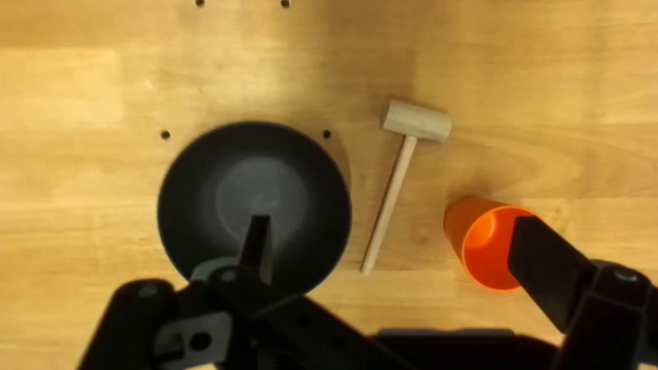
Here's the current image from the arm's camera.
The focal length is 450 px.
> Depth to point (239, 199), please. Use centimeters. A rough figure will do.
45 cm.
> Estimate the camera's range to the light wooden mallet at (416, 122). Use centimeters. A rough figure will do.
42 cm.
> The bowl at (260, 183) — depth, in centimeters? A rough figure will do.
45 cm.
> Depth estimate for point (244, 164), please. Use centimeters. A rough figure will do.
44 cm.
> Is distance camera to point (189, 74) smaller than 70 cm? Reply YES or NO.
YES.
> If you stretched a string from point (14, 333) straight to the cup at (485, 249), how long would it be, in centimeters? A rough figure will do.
50 cm.
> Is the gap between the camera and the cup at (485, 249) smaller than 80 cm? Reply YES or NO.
YES.
